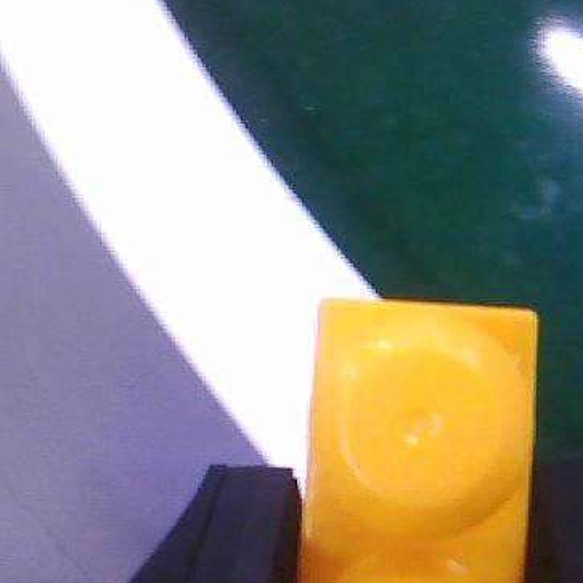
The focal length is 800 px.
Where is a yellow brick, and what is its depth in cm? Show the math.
Pixel: (416, 482)
Endpoints: (303, 507), (528, 523)
Size in pixels = sqrt((528 - 303)^2 + (523 - 507)^2) = 226 px
True size ≈ 2.9 cm
Distance from the camera = focal length * true size / size in pixels = 800 * 2.9 / 226 = 10.3 cm
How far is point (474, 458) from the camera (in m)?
0.101
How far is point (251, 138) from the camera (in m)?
0.357
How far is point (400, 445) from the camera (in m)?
0.103
